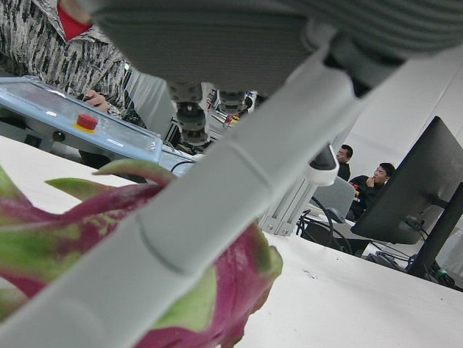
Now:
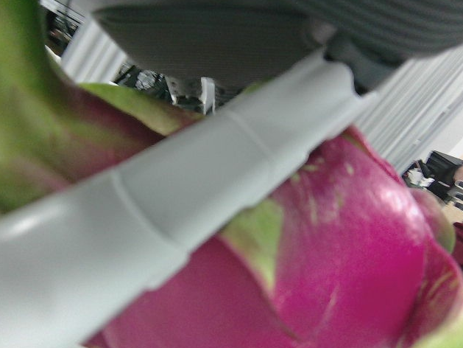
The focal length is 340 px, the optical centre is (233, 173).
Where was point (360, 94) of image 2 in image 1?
on the gripper
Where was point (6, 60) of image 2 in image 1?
out of view
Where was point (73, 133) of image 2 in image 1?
out of view
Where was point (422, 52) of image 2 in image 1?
on the gripper
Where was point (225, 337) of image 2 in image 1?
out of view
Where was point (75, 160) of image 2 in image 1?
out of view
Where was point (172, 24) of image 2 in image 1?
on the gripper
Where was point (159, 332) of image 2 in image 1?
out of view
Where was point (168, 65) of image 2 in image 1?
on the gripper
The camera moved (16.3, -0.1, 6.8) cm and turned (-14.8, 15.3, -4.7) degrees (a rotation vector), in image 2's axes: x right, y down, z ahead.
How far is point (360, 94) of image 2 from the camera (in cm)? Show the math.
Match in image 1: it moves with the camera, so can't triangulate
Depth by eye ≈ 7.9 cm
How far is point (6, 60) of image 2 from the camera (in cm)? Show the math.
Match in image 1: out of view, so can't triangulate
Depth by eye ≈ 7.2 cm
